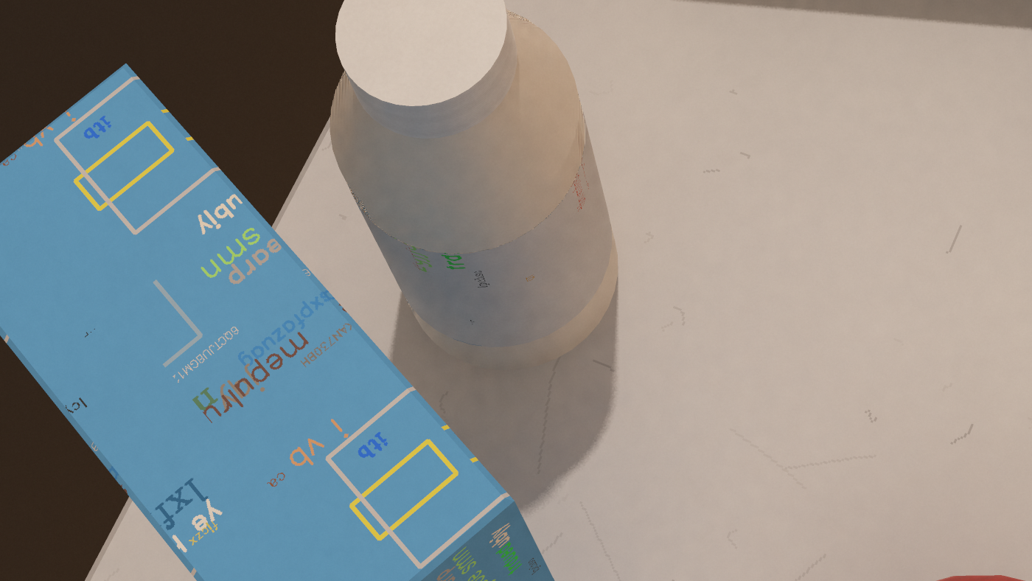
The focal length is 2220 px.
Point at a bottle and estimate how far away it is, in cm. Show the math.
Location: (475, 175)
Edges: (356, 204), (591, 145)
Apparent size = sqrt((591 - 356)**2 + (204 - 145)**2) = 242 px
True size ~ 4.6 cm
Depth = focal length * true size / apparent size = 2220 * 4.6 / 242 = 42.2 cm
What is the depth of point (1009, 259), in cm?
47.0
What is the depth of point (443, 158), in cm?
39.3
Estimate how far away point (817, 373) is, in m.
0.467
